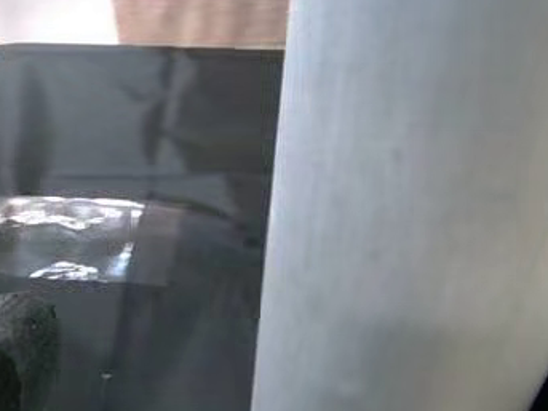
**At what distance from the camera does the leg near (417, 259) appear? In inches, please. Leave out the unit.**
2.4

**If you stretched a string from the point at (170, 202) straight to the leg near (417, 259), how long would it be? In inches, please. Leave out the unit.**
11.1

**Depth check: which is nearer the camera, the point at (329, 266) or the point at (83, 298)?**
point at (329, 266)

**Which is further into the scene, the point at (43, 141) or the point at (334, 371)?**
point at (43, 141)

